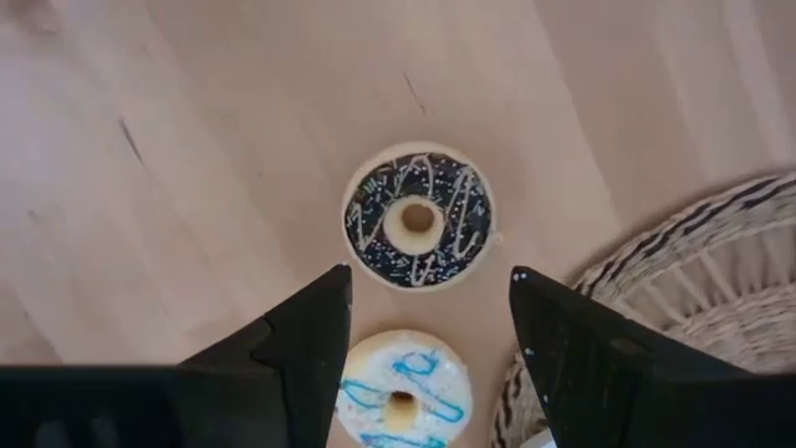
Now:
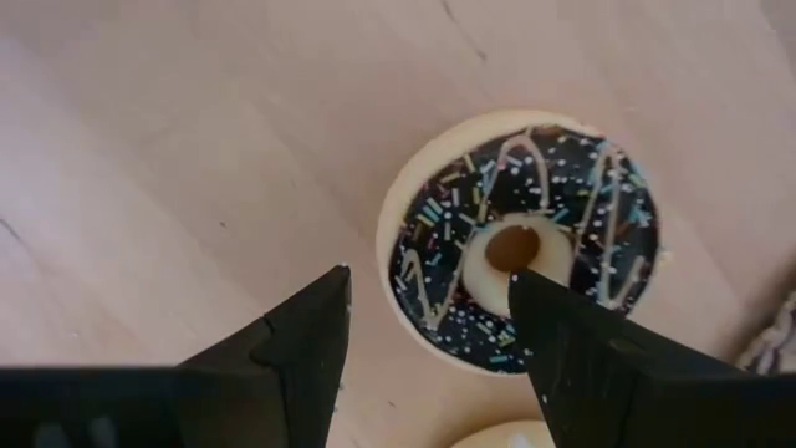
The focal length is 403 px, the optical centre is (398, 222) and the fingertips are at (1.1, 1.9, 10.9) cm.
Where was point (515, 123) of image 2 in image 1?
[424, 148]
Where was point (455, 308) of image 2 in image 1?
[376, 240]
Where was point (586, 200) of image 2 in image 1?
[451, 195]
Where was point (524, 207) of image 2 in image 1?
[420, 192]
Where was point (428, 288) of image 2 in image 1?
[363, 226]
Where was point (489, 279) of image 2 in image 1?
[397, 228]
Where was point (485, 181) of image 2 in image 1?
[401, 174]
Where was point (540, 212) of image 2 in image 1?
[428, 197]
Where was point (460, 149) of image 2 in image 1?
[393, 156]
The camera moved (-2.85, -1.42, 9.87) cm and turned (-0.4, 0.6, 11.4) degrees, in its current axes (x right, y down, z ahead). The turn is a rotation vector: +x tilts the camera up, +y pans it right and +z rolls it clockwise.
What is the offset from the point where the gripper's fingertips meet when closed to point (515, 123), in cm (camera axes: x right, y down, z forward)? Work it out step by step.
Match in image 1: (424, 148)
Lens distortion: small
With the camera's turn undone = (424, 148) rotated by (0.4, -0.6, -11.4) degrees = (404, 142)
Parallax in x = 404 - 515 = -111 px
Pixels from centre = 404 - 398 = 6 px
Depth = (focal length * move right - pixels from centre * move ahead) / parallax = (403 * (-2.85) - 6 * 9.87) / (-111) = (-1148.55 - 59.22) / (-111) = -1207.77 / (-111) = 10.9 cm
Right of the camera = (x - centre x) * depth / focal length = (515 - 398) * 10.9 / 403 = 3.2 cm
Down from the camera = (y - centre y) * depth / focal length = (123 - 222) * 10.9 / 403 = -2.7 cm
Offset = (right, down, depth) - fingertips = (3.2, -2.7, 10.9) - (1.1, 1.9, 10.9) = (2.1, -4.6, 0.0) cm
Is that point where the fingertips would close? no
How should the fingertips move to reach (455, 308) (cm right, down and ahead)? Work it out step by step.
Match in image 1: (376, 240)
Lens distortion: small
With the camera's turn undone = (376, 240) rotated by (0.4, -0.6, -11.4) degrees = (376, 242)
Parallax in x = 376 - 455 = -79 px
Pixels from centre = 376 - 398 = -22 px
Depth = (focal length * move right - pixels from centre * move ahead) / parallax = (403 * (-2.85) - (-22) * 9.87) / (-79) = (-1148.55 - (-217.14)) / (-79) = -931.41 / (-79) = 11.8 cm
Right of the camera = (x - centre x) * depth / focal length = (455 - 398) * 11.8 / 403 = 1.7 cm
Down from the camera = (y - centre y) * depth / focal length = (308 - 222) * 11.8 / 403 = 2.5 cm
Offset = (right, down, depth) - fingertips = (1.7, 2.5, 11.8) - (1.1, 1.9, 10.9) = (0.6, 0.6, 0.9) cm
Is that point where the fingertips would close? maybe
